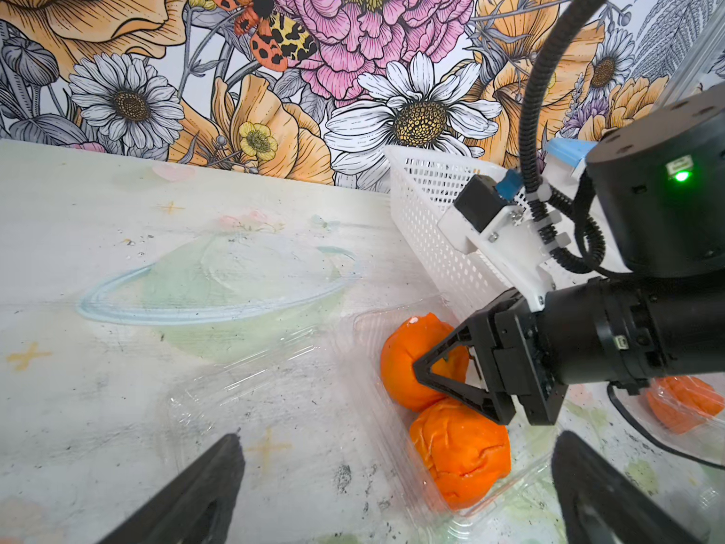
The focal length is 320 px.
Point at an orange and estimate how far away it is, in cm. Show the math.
Position in the image: (460, 442)
Endpoints: (428, 468), (503, 426)
Span in pixels = √((503 - 428)² + (468 - 426)²) = 86 px
Physical span ≈ 5.8 cm
Depth = focal length × physical span / span in pixels = 320 × 5.8 / 86 = 21.6 cm
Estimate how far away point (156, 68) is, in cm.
43.2
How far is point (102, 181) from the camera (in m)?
0.385
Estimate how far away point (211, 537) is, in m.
0.081
